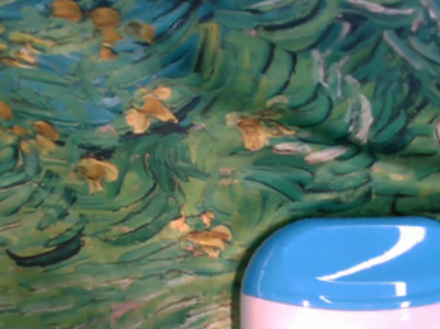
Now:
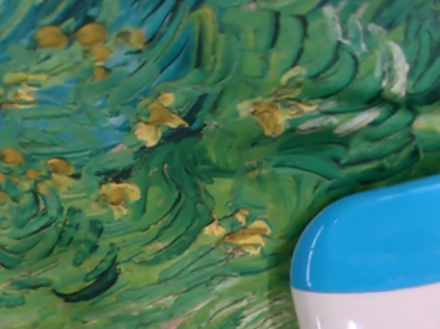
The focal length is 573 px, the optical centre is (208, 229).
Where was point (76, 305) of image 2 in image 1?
[29, 270]
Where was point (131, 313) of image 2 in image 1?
[85, 287]
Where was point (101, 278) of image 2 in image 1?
[63, 246]
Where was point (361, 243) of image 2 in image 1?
[313, 262]
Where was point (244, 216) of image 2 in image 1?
[210, 219]
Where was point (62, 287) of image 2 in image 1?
[19, 249]
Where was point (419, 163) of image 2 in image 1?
[369, 204]
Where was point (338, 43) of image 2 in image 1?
[319, 85]
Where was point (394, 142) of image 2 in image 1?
[354, 180]
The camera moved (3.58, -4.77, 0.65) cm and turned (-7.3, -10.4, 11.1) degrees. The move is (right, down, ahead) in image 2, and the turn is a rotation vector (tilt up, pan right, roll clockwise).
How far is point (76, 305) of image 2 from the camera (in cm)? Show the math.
In image 1: (29, 270)
Lens distortion: small
Without the rotation = (29, 270) rotated by (7.3, 10.4, -11.1) degrees = (142, 219)
Disparity in y = 219 - 305 = -86 px
Pixels from centre = 219 - 229 = -10 px
Depth = (focal length * move down - pixels from centre * move ahead) / disparity = (573 * (-4.77) - (-10) * 0.65) / (-86) = (-2733.21 - (-6.5)) / (-86) = -2726.71 / (-86) = 31.7 cm
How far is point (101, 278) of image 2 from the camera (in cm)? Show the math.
In image 1: (63, 246)
Lens distortion: small
Without the rotation = (63, 246) rotated by (7.3, 10.4, -11.1) degrees = (168, 191)
Disparity in y = 191 - 278 = -87 px
Pixels from centre = 191 - 229 = -38 px
Depth = (focal length * move down - pixels from centre * move ahead) / disparity = (573 * (-4.77) - (-38) * 0.65) / (-87) = (-2733.21 - (-24.7)) / (-87) = -2708.51 / (-87) = 31.1 cm
